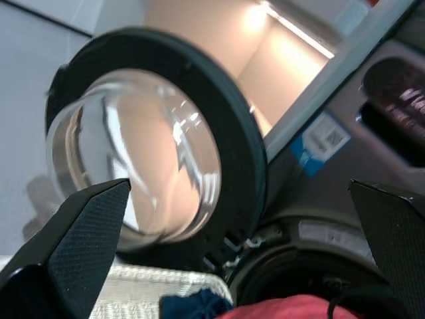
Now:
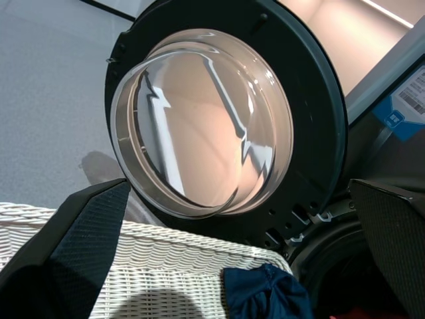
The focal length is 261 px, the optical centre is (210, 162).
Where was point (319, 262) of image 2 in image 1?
[253, 283]
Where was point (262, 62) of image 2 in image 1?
[191, 103]
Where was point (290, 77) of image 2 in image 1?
[214, 119]
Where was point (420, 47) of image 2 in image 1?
[321, 96]
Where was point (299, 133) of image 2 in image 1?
[225, 168]
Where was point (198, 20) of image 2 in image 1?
[131, 64]
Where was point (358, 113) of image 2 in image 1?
[279, 149]
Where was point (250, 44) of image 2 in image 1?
[179, 88]
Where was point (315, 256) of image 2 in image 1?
[249, 278]
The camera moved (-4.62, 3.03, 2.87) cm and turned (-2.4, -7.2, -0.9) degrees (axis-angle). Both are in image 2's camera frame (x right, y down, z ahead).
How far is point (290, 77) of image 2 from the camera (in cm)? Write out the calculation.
In image 1: (214, 119)
Lens distortion: small
Without the rotation = (214, 119) rotated by (2.4, 7.2, 0.9) degrees = (248, 108)
Disparity in x = 248 − 290 = -42 px
Pixels from centre = 248 − 210 = 38 px
Depth = (focal length × move right − pixels from centre × move ahead) ÷ disparity = (261 × (-4.62) − 38 × 2.87) ÷ (-42) = (-1205.82 − 109.06) ÷ (-42) = -1314.88 ÷ (-42) = 31.3 cm
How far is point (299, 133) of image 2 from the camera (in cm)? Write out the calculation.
In image 1: (225, 168)
Lens distortion: small
Without the rotation = (225, 168) rotated by (2.4, 7.2, 0.9) degrees = (258, 158)
Disparity in x = 258 − 299 = -41 px
Pixels from centre = 258 − 210 = 48 px
Depth = (focal length × move right − pixels from centre × move ahead) ÷ disparity = (261 × (-4.62) − 48 × 2.87) ÷ (-41) = (-1205.82 − 137.76) ÷ (-41) = -1343.58 ÷ (-41) = 32.8 cm
